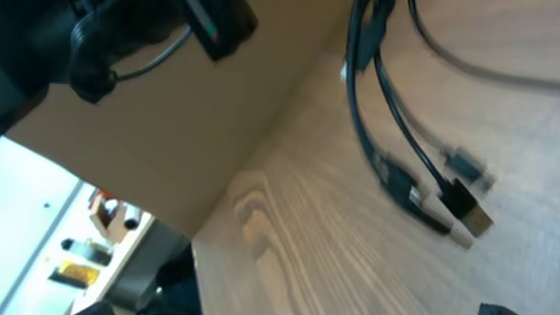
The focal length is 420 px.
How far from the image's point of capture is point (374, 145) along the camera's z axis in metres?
0.540

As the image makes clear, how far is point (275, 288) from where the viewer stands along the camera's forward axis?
56.3 centimetres

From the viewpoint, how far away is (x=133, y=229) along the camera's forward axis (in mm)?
2130

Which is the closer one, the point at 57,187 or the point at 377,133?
the point at 377,133

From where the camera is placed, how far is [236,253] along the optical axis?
725 mm

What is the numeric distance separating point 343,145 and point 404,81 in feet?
0.405

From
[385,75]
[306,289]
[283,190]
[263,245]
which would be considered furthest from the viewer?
[283,190]

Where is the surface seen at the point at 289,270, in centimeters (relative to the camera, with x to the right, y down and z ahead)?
(1.4, 15.1, 55.5)

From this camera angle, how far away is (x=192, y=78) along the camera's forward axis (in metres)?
0.881

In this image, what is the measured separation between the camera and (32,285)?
253.4cm

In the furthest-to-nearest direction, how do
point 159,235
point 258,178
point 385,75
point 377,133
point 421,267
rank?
point 159,235 → point 258,178 → point 385,75 → point 377,133 → point 421,267

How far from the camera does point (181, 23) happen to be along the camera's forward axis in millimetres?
242

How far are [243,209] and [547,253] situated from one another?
1.903 ft

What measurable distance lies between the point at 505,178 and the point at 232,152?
663 millimetres

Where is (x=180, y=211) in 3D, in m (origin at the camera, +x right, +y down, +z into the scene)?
(-0.224, 0.121, 0.951)

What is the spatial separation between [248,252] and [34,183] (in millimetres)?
2248

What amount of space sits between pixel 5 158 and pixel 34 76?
256.9 centimetres

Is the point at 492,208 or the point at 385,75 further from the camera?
the point at 385,75

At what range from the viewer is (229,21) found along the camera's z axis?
0.721 feet

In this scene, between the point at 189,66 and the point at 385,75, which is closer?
the point at 385,75

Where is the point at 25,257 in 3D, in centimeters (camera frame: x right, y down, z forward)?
(-152.4, 60.2, 255.2)

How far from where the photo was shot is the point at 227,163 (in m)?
0.945

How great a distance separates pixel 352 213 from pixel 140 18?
0.350 metres
